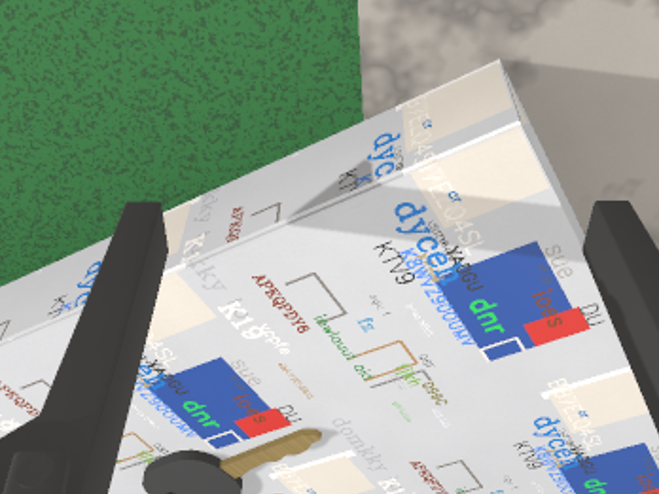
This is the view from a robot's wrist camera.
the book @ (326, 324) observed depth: 0.186 m.
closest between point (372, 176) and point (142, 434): Point (372, 176).
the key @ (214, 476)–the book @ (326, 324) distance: 0.069 m.
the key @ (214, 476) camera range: 0.225 m.
